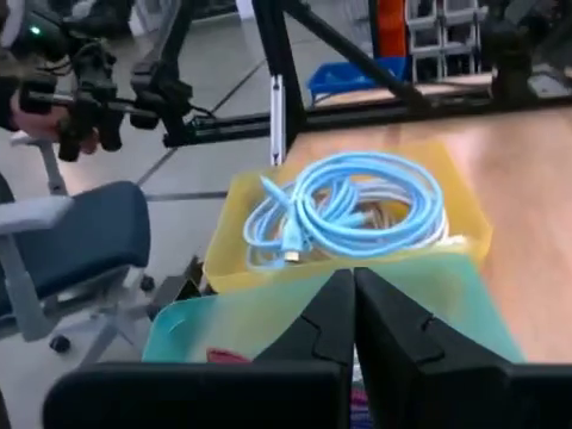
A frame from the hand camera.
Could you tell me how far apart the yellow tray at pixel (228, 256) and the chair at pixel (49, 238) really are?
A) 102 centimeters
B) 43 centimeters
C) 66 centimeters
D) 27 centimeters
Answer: A
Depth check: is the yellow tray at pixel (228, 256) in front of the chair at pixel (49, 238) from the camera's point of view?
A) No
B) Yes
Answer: B
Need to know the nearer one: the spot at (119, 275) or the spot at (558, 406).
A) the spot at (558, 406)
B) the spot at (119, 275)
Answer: A
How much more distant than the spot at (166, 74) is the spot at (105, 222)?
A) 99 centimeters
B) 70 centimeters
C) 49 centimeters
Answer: C
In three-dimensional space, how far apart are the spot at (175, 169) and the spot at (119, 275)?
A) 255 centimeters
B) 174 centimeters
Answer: B
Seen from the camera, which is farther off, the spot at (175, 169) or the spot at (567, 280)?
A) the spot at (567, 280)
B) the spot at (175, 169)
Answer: B
